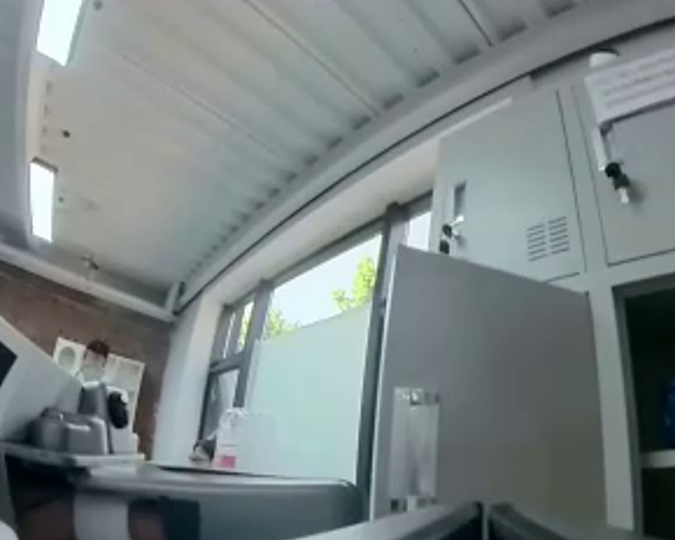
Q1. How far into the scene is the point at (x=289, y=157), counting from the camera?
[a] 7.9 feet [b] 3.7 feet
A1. [a]

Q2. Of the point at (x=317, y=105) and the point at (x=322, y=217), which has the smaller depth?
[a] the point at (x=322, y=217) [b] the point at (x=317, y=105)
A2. [b]

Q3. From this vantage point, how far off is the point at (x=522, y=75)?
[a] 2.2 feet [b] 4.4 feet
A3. [b]

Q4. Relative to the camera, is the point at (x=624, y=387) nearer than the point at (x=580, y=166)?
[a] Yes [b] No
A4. [a]

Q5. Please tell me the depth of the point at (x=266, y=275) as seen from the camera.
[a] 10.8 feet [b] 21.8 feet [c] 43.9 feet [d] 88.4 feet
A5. [a]

